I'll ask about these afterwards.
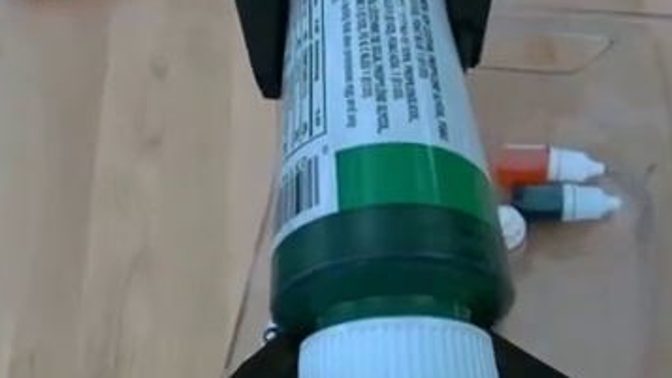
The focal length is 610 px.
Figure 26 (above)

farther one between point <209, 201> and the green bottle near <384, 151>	Point <209, 201>.
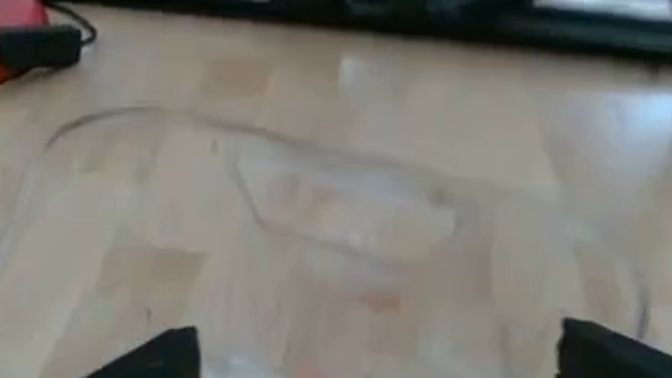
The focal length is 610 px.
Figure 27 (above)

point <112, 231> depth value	295mm.
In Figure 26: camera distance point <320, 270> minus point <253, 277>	-249mm.
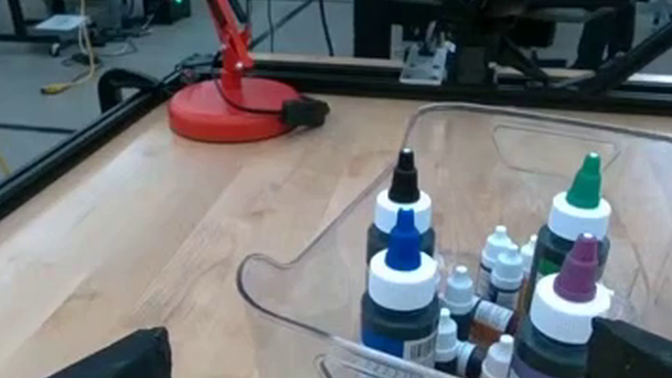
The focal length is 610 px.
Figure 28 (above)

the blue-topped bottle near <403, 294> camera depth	238mm.
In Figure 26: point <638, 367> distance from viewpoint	266mm.
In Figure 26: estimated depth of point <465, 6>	110mm.
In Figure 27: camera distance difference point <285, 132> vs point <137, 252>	95mm.
